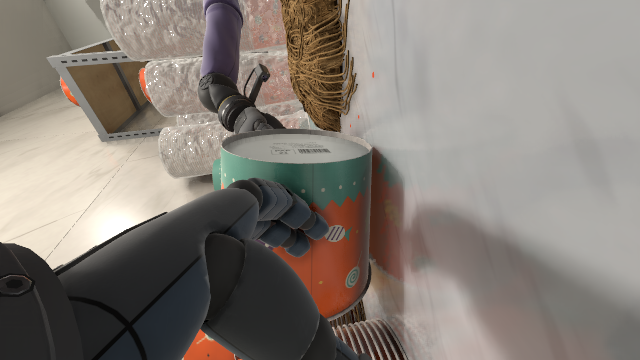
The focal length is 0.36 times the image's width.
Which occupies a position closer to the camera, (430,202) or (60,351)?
(60,351)

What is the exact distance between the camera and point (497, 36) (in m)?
0.089

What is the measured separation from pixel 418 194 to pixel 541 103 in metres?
0.091

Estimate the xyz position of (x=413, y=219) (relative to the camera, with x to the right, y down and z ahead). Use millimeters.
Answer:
(65, 28, 174)

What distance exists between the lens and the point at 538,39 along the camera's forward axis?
75mm

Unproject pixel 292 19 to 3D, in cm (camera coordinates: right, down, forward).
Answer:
(-3.7, -21.7, 33.5)

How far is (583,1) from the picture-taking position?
0.208ft

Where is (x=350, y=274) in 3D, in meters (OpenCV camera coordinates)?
(0.028, 0.087, 0.230)

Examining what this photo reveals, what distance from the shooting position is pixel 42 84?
6.084ft

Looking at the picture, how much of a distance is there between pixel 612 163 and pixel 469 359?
121 mm

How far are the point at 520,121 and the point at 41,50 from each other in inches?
117.52

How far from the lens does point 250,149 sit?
23.1cm

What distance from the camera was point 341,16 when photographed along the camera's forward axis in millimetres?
284

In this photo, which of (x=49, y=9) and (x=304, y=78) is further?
(x=49, y=9)

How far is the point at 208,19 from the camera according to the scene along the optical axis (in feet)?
1.590

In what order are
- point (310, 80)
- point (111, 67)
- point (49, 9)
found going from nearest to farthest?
point (310, 80) < point (111, 67) < point (49, 9)

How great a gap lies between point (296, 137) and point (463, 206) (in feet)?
0.668

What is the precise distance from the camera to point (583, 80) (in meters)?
0.066

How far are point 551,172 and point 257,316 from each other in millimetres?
97

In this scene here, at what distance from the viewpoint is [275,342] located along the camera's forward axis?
0.067 m

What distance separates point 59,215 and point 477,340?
116.9 cm

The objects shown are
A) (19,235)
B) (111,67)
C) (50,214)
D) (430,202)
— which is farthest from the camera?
(111,67)

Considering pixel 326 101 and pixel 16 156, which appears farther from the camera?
pixel 16 156
